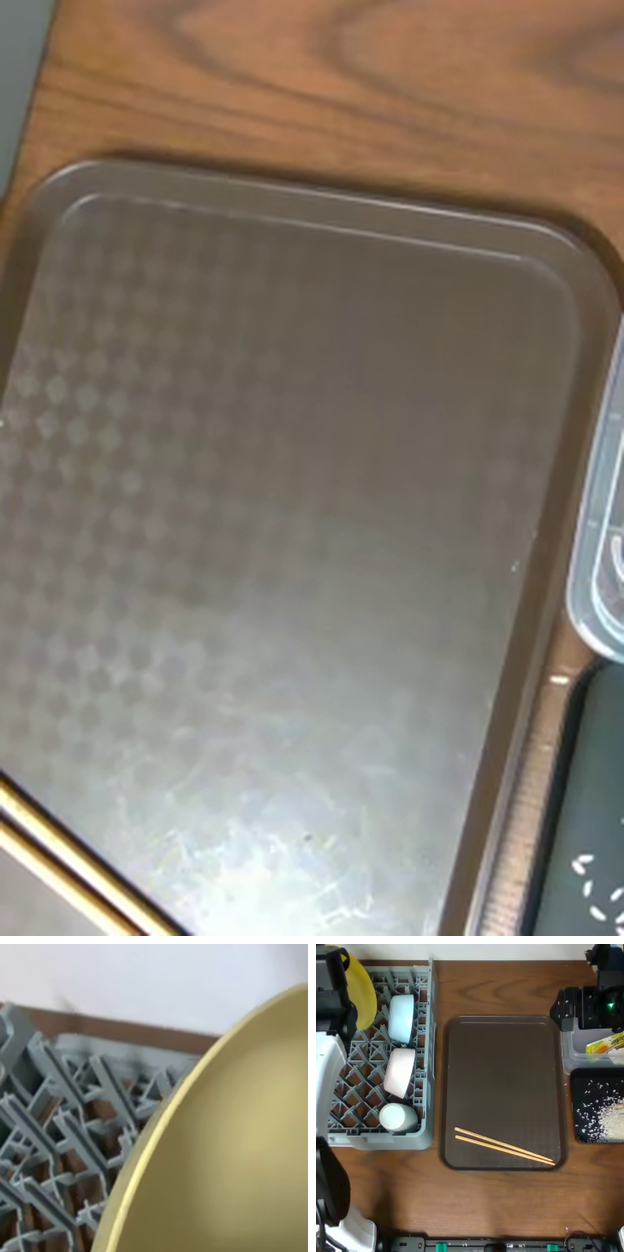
[request] what depth is the surface at [15, 1127] at
(Unit: cm) Roughly is fine. Write numbers in words.
[reply] forty-two centimetres
[request] Measure how far the surface at [50, 1089] and the surface at [15, 1127] are from each other. (Unit: cm) Roughly is fine. Write numbers in words.
[reply] five centimetres
[request] Is the surface at [129, 1069] at less than 70 centimetres from the camera? (Y/N)
[reply] Y
[request] The surface at [75, 1202] further away than the surface at [50, 1089]? (Y/N)
[reply] N
[request] If you measured straight from the surface at [129, 1069] to the surface at [13, 1142] with a ruler, what would you get, in cm? Roughly is fine. Write numbers in words.
[reply] twelve centimetres
[request] Q: distance between the surface at [131, 983] and the surface at [75, 1202], in cm? Roughly is fine. Write numbers in words.
[reply] twenty-one centimetres
[request] What is the distance between the camera and the surface at [131, 983], in cm? Roughly is fine. Write numbers in words.
[reply] forty-four centimetres
